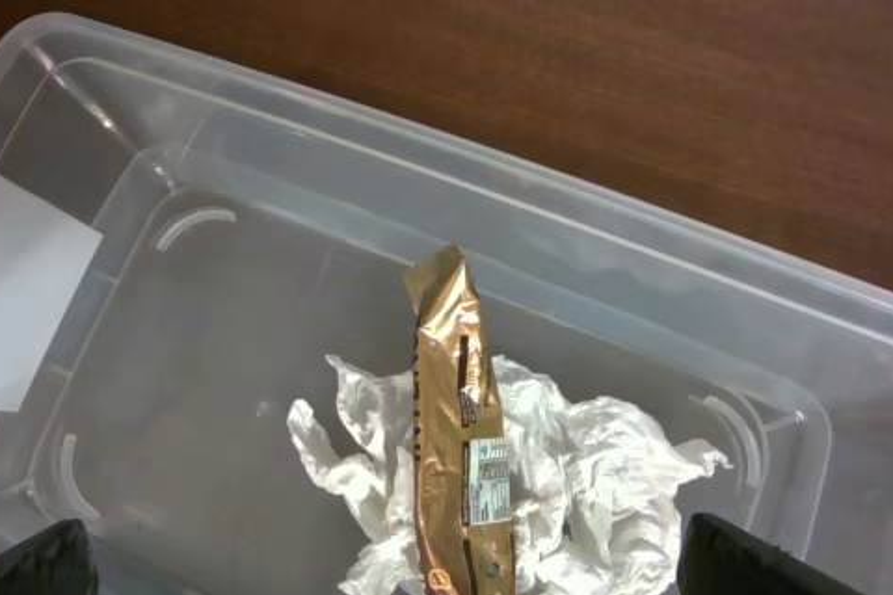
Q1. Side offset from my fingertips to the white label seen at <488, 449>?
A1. right by 0.035 meters

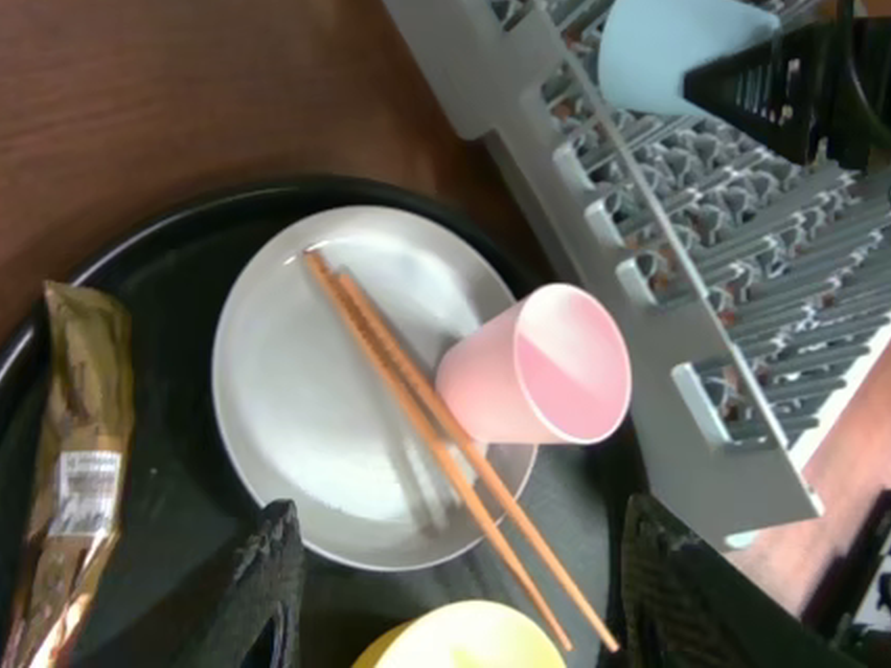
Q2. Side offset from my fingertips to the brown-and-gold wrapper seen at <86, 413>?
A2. left by 0.145 meters

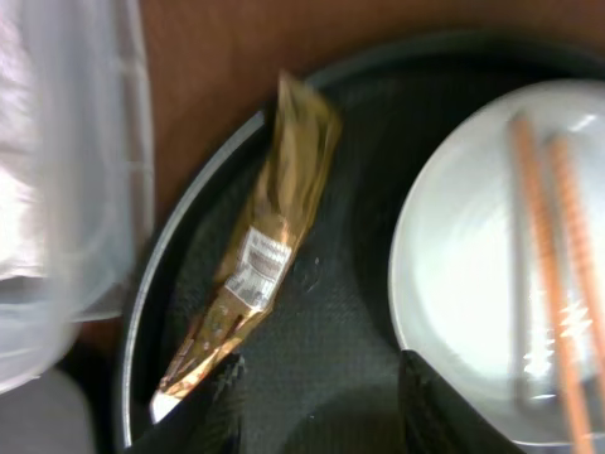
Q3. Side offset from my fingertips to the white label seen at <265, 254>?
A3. left by 0.025 meters

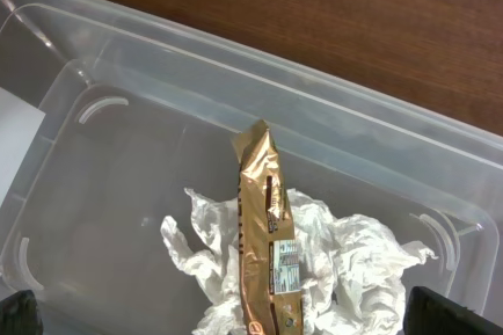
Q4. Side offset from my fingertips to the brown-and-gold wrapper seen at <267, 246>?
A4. right by 0.024 meters

